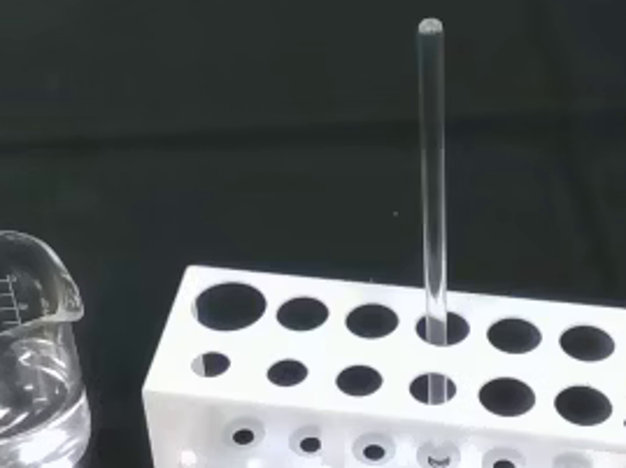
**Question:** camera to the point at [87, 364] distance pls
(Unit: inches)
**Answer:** roughly 26.8 inches

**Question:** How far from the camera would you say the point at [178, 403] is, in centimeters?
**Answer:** roughly 55.0 centimeters

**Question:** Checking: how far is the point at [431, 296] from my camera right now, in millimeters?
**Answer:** roughly 539 millimeters

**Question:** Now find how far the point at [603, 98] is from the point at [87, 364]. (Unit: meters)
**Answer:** roughly 0.336 meters

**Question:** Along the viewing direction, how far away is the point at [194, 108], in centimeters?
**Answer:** roughly 82.4 centimeters

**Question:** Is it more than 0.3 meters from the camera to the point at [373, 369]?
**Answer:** yes

